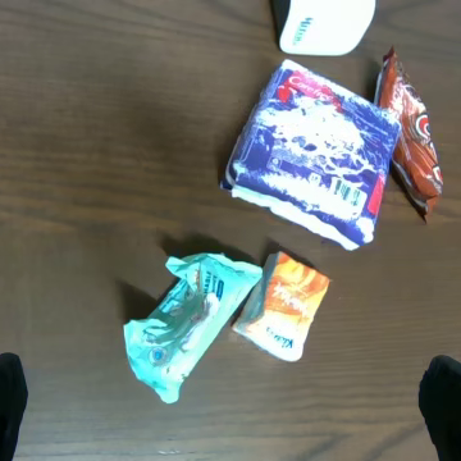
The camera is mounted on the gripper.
1. Is the teal packet at pixel (168, 338) positioned to the left or right of the gripper in this frame? Return JSON.
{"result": "left"}
2. How much space is there between your fingertips and the snack packet at pixel (282, 306)? I need it in mm. Return JSON.
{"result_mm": 234}
3. The teal packet at pixel (168, 338) — how far ahead of the fingertips along the approach axis? I need it in mm. Return JSON.
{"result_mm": 161}
